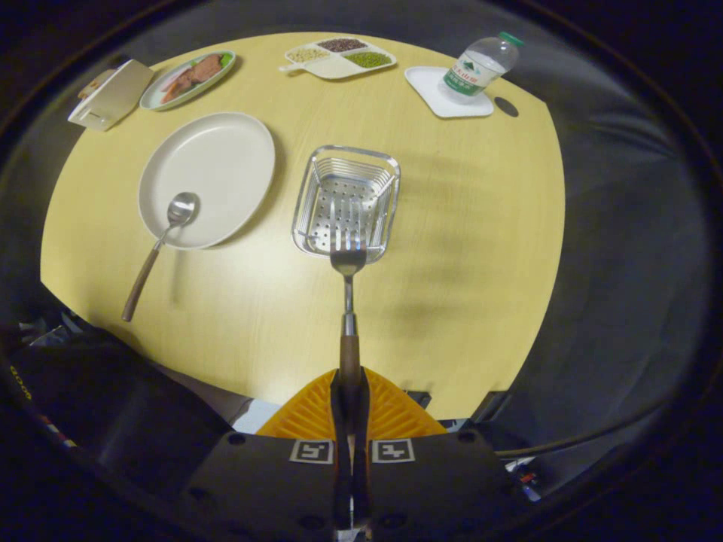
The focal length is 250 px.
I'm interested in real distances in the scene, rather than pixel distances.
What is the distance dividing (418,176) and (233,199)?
0.235m

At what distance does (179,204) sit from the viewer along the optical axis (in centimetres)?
24.8

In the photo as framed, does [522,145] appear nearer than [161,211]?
No

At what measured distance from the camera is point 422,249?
0.978ft

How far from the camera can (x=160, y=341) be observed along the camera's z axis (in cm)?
26.3

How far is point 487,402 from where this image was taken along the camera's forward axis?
32.1 centimetres

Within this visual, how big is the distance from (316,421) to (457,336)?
276 mm

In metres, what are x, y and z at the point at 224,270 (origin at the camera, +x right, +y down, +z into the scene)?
(-0.168, -0.002, 0.270)

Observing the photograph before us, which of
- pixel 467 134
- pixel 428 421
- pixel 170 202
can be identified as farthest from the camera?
pixel 467 134

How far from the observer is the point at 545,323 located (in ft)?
1.078

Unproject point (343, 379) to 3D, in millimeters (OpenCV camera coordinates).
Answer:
(-10, 67, 121)

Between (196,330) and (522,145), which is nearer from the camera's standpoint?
(196,330)

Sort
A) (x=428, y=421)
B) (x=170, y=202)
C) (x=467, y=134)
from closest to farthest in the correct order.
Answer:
(x=428, y=421) → (x=170, y=202) → (x=467, y=134)

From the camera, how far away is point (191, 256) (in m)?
0.264

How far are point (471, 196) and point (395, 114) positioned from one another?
0.174 metres

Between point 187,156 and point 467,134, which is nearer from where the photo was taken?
point 187,156

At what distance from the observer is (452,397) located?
320 mm

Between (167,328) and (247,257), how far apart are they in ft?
0.591

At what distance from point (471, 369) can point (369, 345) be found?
0.170 meters

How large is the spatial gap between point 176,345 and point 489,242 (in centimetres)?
47.8

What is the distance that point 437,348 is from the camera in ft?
1.012

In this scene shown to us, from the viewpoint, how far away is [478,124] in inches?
11.87

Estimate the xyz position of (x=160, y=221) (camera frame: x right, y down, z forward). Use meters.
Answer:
(-0.272, -0.081, 0.246)
